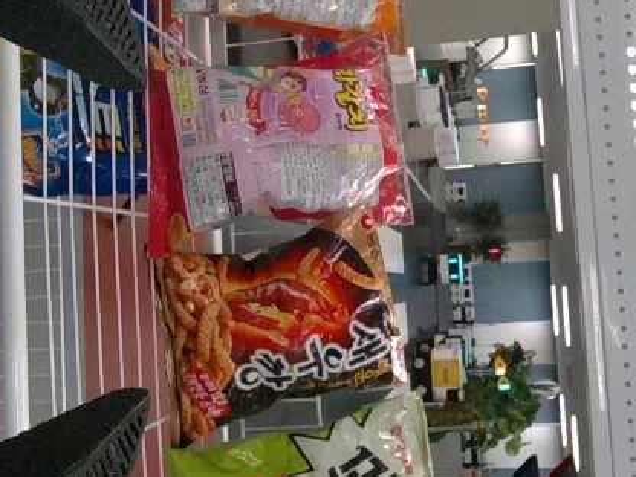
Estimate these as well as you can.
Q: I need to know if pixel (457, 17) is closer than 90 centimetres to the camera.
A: no
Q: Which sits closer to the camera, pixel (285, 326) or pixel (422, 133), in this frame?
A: pixel (285, 326)
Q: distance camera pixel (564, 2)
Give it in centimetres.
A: 51.5
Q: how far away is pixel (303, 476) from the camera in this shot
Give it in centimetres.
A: 50.9
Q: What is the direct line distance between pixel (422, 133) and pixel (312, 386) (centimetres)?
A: 751.5
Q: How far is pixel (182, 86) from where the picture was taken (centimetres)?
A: 48.6
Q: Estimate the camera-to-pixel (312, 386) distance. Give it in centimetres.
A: 49.6
